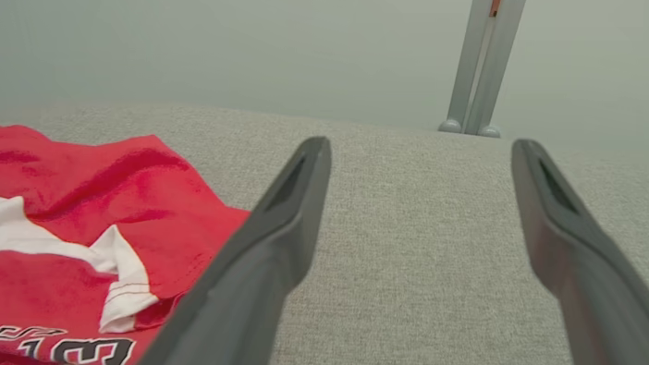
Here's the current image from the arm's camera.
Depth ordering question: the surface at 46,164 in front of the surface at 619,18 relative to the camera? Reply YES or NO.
YES
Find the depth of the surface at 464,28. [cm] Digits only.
68.6
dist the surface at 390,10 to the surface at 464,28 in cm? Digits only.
12.4
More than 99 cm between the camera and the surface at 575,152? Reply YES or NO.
NO
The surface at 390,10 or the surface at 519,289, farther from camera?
surface at 390,10
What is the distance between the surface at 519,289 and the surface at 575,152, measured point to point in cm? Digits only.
25.0
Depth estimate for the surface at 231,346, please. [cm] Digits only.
7.0
